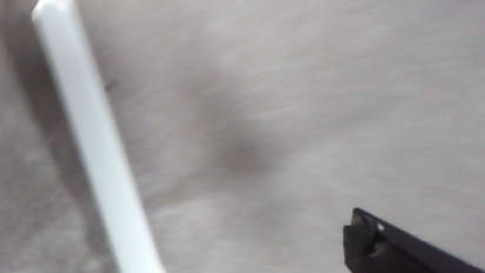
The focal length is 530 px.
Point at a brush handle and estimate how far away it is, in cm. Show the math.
Location: (57, 17)
Endpoints: (85, 168), (125, 155)
Apparent size = √((125 - 85)² + (168 - 155)²) = 42 px
True size ≈ 2.1 cm
Distance from the camera = focal length × true size / apparent size = 530 × 2.1 / 42 = 26.5 cm
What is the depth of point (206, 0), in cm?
30.7
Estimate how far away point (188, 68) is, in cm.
29.1
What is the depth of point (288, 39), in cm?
30.3
